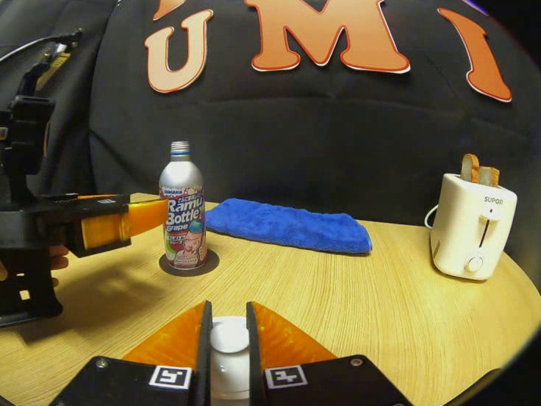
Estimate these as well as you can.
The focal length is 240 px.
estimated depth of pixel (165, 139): 61.8cm
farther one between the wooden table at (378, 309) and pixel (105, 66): pixel (105, 66)
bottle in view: yes
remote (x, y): not in view
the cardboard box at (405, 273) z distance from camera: not in this picture
